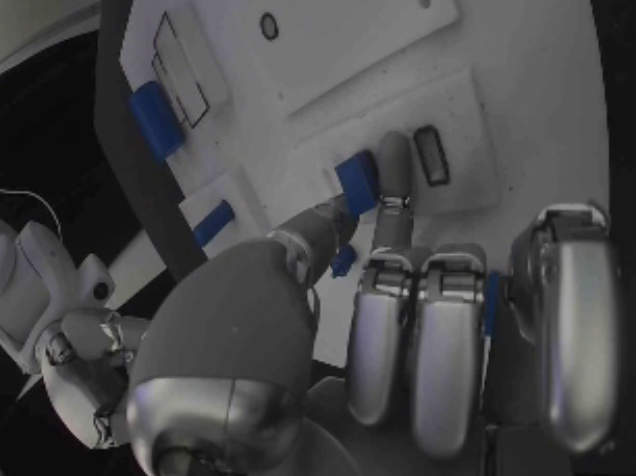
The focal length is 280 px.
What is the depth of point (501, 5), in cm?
8.1
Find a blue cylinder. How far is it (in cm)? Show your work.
Position in the image: (150, 104)
Endpoints: (141, 88), (173, 153)
Span in pixels = sqrt((173 - 141)**2 + (153 - 88)**2) = 72 px
Physical span ~ 6.0 cm
Distance = focal length * physical span / span in pixels = 280 * 6.0 / 72 = 23.3 cm
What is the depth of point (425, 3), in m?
0.09
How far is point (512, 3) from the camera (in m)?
0.08
